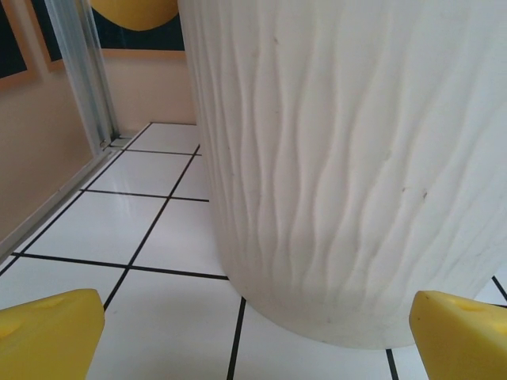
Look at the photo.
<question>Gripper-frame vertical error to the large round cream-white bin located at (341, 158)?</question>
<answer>2.7 centimeters up.</answer>
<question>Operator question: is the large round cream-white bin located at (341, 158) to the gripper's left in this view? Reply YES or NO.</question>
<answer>NO.</answer>
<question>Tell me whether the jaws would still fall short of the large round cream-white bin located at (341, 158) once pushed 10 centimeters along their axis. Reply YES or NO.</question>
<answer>NO.</answer>
